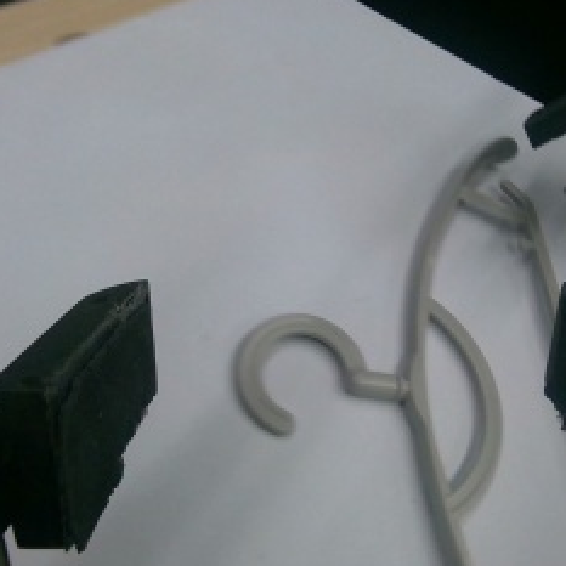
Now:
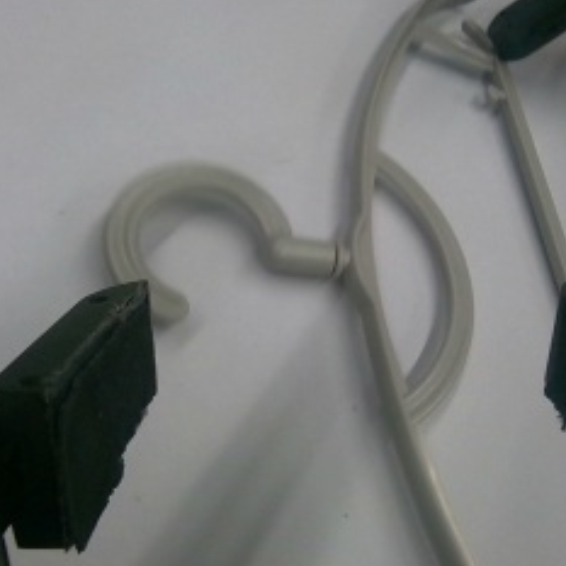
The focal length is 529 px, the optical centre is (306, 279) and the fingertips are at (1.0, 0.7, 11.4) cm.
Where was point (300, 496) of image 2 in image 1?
[368, 564]
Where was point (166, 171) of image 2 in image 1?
[276, 321]
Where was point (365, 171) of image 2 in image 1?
[420, 315]
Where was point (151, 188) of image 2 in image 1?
[266, 335]
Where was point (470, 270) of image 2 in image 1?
[501, 396]
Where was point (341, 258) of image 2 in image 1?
[402, 387]
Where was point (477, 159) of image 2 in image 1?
[510, 302]
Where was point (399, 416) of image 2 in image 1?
[443, 511]
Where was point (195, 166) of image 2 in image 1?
[296, 317]
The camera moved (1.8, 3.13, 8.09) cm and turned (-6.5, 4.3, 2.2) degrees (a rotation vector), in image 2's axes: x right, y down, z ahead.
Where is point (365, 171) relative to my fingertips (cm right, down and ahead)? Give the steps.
Same point in image 1: (420, 315)
Lens distortion: small
With the camera's turn undone = (420, 315) rotated by (6.5, -4.3, -2.2) degrees = (379, 251)
Disparity in y = 251 - 171 = 80 px
Pixels from centre = 251 - 279 = -28 px
Depth = (focal length · move down - pixels from centre · move ahead) / disparity = (529 · 3.13 - (-28) · 8.09) / 80 = (1655.77 - (-226.52)) / 80 = 1882.29 / 80 = 23.5 cm
Right of the camera = (x - centre x) · depth / focal length = (365 - 306) · 23.5 / 529 = 2.6 cm
Down from the camera = (y - centre y) · depth / focal length = (171 - 279) · 23.5 / 529 = -4.8 cm
From the fingertips = (right, down, depth) - fingertips = (2.6, -4.8, 23.5) - (1.0, 0.7, 11.4) = (1.6, -5.5, 12.1) cm
Is that point where the fingertips would close? no
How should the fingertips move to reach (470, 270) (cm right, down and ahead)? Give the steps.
Same point in image 1: (501, 396)
Lens distortion: small
With the camera's turn undone = (501, 396) rotated by (6.5, -4.3, -2.2) degrees = (457, 326)
Disparity in y = 326 - 270 = 56 px
Pixels from centre = 326 - 279 = 47 px
Depth = (focal length · move down - pixels from centre · move ahead) / disparity = (529 · 3.13 - 47 · 8.09) / 56 = (1655.77 - 380.23) / 56 = 1275.54 / 56 = 22.8 cm
Right of the camera = (x - centre x) · depth / focal length = (470 - 306) · 22.8 / 529 = 7.1 cm
Down from the camera = (y - centre y) · depth / focal length = (270 - 279) · 22.8 / 529 = -0.4 cm
From the fingertips = (right, down, depth) - fingertips = (7.1, -0.4, 22.8) - (1.0, 0.7, 11.4) = (6.1, -1.1, 11.4) cm
Is that point where the fingertips would close? no
